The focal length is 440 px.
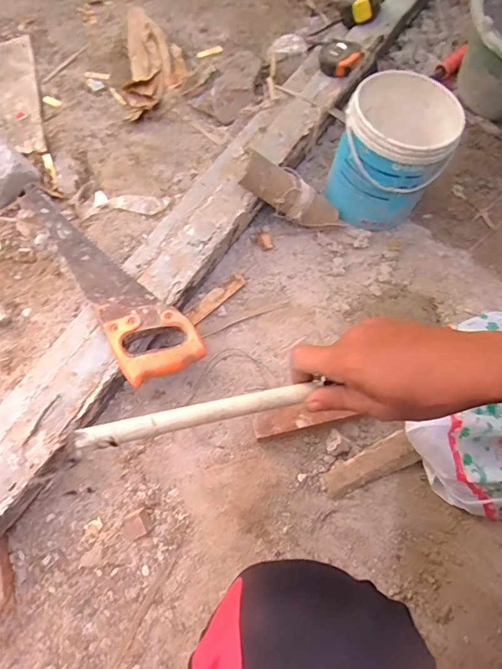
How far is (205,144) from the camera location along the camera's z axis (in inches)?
34.30

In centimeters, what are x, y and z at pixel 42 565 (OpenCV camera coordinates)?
(-28.3, 31.4, 60.0)

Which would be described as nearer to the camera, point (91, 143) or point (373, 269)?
point (373, 269)

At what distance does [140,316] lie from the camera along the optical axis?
2.059ft

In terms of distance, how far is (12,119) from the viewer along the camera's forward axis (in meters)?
0.90

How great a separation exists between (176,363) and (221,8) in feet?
2.94

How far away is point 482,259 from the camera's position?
29.76 inches

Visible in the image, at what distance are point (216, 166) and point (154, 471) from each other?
0.52 metres

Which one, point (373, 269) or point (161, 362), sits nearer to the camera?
point (161, 362)

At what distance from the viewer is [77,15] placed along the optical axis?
3.390ft

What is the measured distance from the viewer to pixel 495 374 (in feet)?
0.98

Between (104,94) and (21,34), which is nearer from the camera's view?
(104,94)

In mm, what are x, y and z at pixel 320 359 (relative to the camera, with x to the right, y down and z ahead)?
(52, 19, 331)

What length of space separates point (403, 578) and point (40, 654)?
1.578 ft

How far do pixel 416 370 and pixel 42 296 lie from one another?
660mm

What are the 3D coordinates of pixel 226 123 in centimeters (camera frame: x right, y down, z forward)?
(-4.9, -42.6, 89.2)

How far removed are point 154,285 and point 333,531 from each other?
439mm

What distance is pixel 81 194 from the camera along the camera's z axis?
0.84m

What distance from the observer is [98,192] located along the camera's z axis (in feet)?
2.72

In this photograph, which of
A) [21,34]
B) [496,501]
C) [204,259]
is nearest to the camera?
[496,501]

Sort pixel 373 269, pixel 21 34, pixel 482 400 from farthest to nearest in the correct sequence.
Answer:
pixel 21 34, pixel 373 269, pixel 482 400

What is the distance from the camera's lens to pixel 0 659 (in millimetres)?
563

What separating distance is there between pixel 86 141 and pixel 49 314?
374mm
